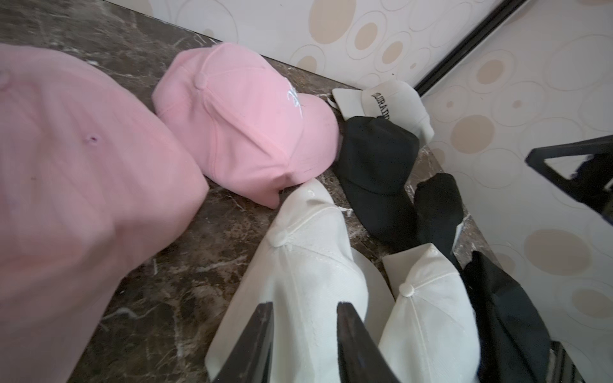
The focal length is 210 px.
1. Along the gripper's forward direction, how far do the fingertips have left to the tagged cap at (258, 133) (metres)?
0.156 metres
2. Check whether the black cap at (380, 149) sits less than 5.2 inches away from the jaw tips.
Nope
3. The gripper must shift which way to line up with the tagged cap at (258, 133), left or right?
Left
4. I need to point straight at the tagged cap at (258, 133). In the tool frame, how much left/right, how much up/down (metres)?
0.046 metres left; 0.038 metres up
